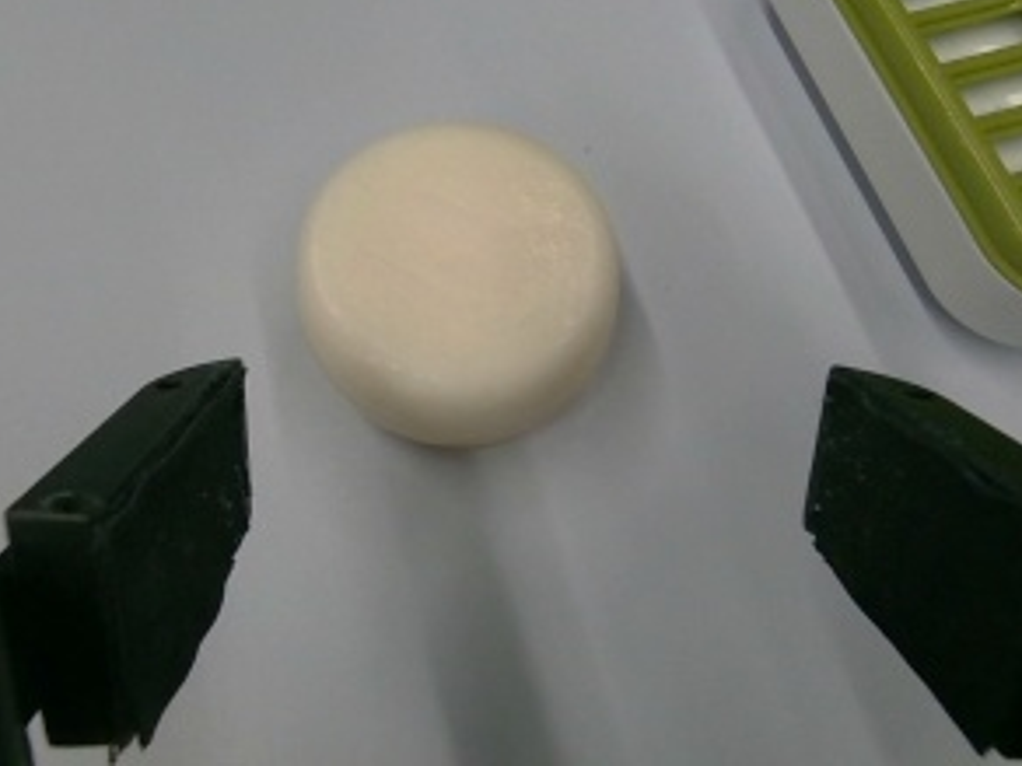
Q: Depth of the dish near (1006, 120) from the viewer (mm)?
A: That's 190 mm.
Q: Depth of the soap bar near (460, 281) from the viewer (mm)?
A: That's 141 mm.
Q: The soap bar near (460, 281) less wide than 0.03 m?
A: No.
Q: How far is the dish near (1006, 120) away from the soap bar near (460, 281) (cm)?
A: Around 15.3 cm.
